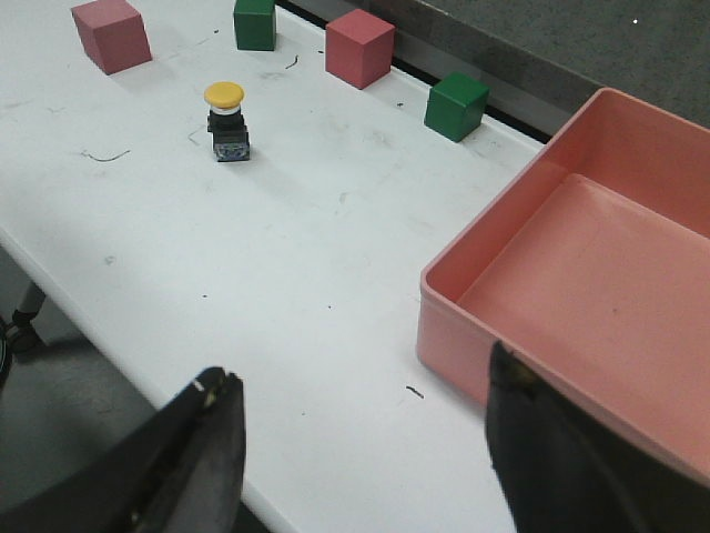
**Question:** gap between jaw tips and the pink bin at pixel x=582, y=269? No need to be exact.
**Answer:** 44 cm

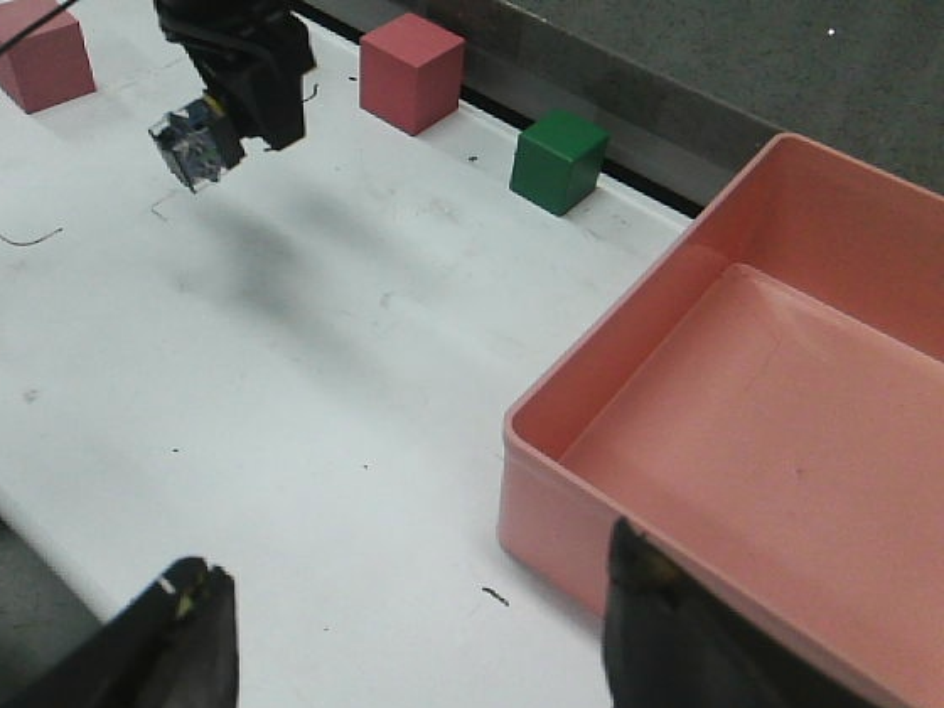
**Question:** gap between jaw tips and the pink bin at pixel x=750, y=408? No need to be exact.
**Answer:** 44 cm

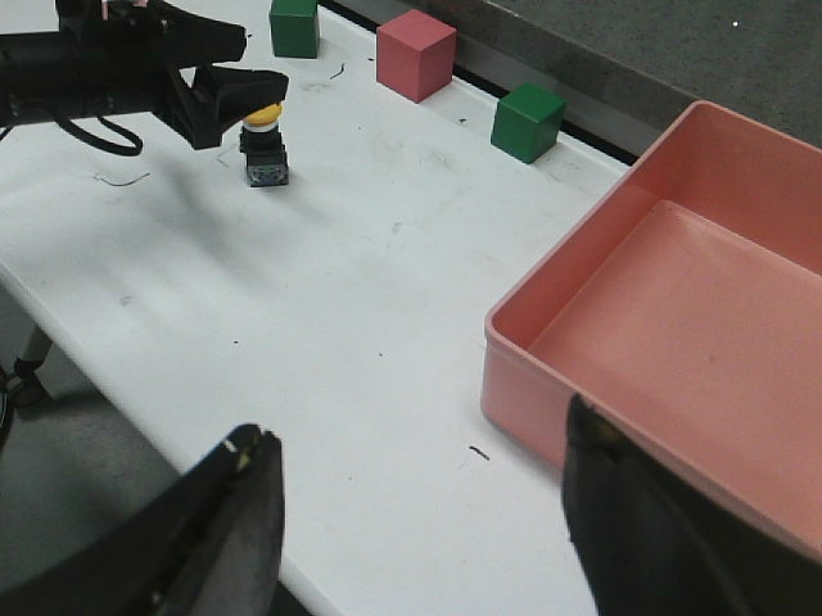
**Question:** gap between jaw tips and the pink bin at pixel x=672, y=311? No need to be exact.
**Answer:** 44 cm

